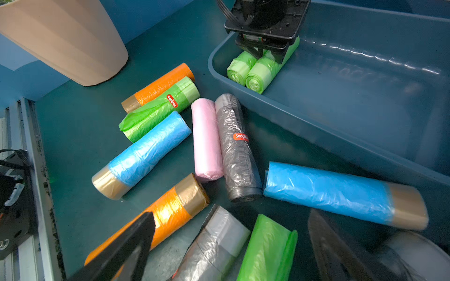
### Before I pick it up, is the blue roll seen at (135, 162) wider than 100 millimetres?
no

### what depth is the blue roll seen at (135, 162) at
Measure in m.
0.241 metres

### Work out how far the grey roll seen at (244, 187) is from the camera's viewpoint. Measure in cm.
19.1 centimetres

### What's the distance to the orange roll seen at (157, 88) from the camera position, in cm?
32.0 centimetres

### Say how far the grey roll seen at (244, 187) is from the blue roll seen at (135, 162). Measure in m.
0.170 metres

